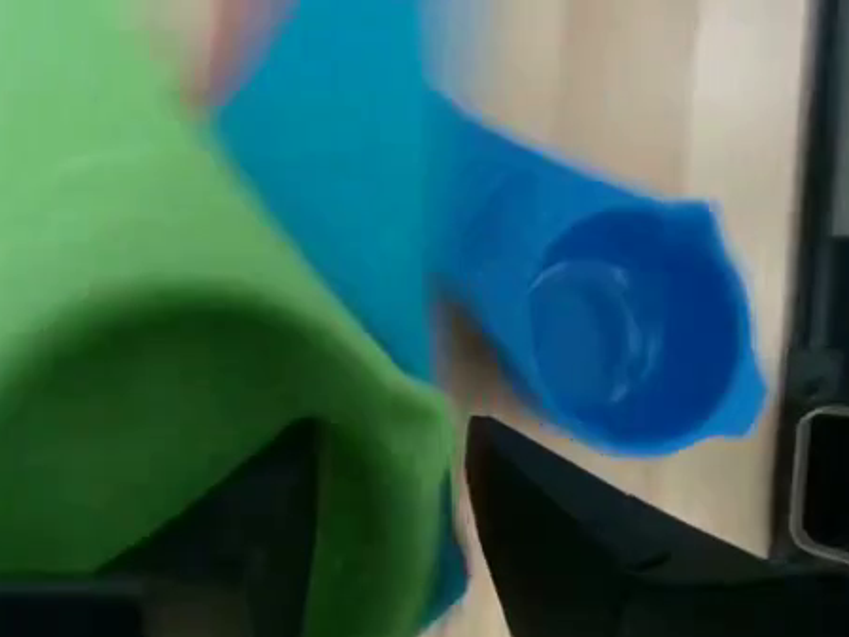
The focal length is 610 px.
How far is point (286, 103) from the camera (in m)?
0.13
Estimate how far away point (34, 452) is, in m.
0.12
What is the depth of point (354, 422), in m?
0.10
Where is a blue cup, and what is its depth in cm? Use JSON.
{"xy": [589, 271], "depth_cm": 16.3}
